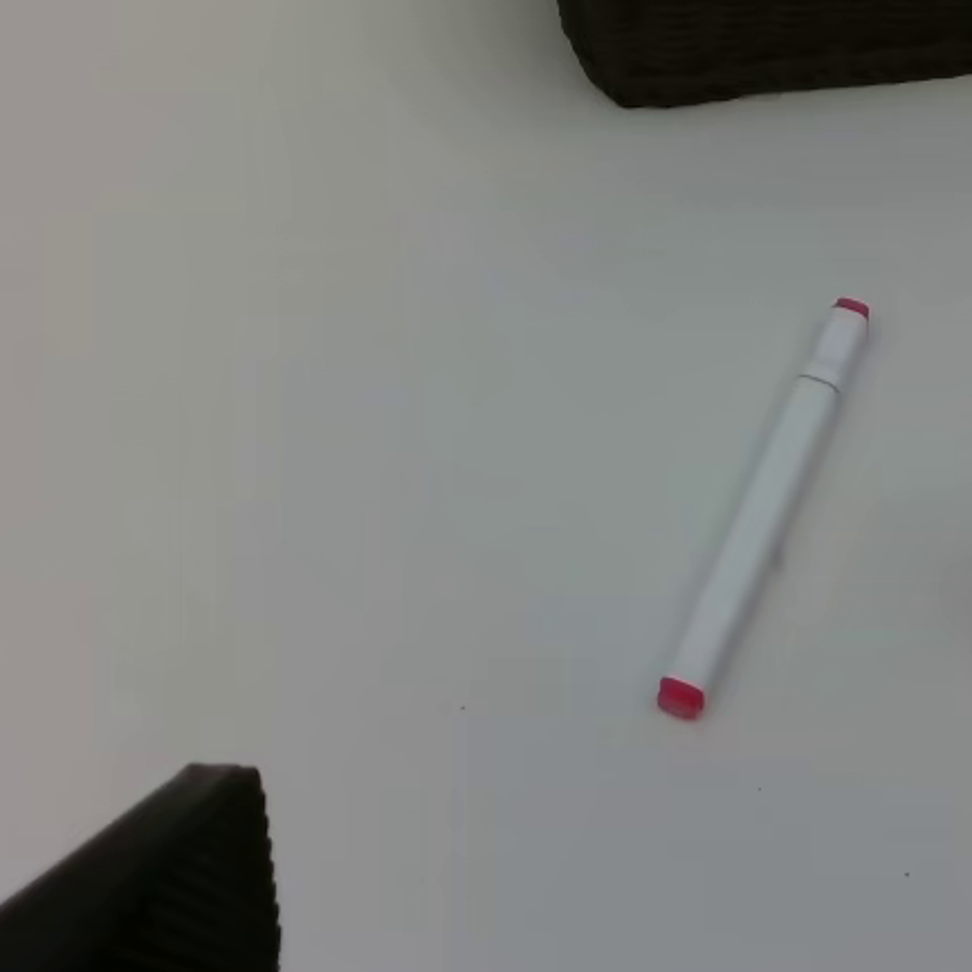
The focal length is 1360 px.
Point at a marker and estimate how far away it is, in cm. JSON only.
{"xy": [768, 515], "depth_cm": 39.3}
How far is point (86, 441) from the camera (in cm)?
41.9
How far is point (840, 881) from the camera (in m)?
0.342
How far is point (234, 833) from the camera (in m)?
0.101
